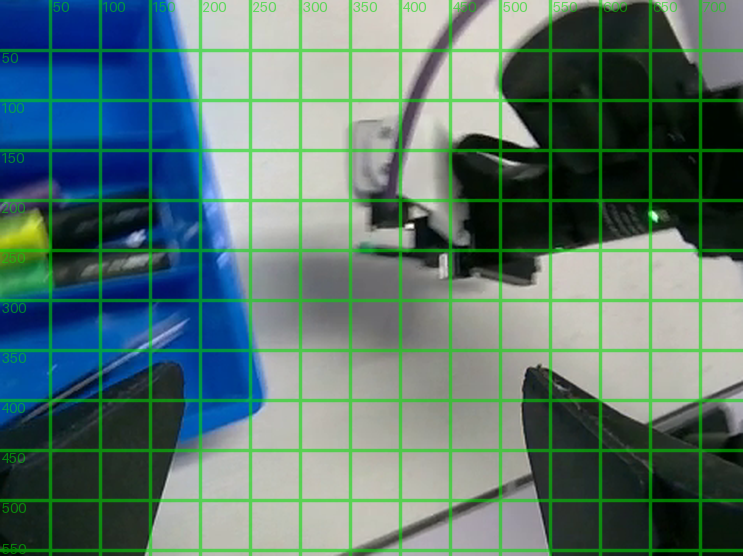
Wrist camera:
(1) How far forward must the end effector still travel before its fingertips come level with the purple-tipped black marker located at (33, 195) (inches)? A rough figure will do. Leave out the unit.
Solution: 8
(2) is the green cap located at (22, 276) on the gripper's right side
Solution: No
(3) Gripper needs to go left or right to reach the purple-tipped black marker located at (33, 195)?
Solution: left
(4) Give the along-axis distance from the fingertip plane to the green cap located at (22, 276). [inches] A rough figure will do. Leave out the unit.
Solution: 6
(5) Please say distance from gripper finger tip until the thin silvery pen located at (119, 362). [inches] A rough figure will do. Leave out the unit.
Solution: 11
